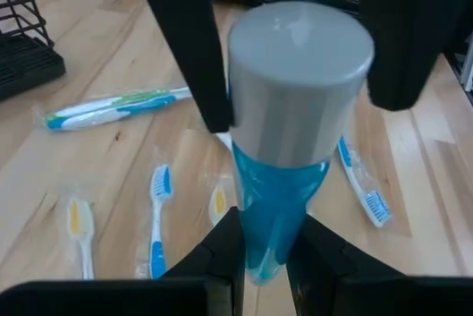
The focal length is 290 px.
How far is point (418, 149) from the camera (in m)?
0.324
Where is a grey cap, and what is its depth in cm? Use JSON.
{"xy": [301, 46], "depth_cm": 4.2}
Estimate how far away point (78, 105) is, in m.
0.285
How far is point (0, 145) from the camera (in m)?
0.246
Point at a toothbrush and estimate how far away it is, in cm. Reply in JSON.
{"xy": [100, 111], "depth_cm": 27.2}
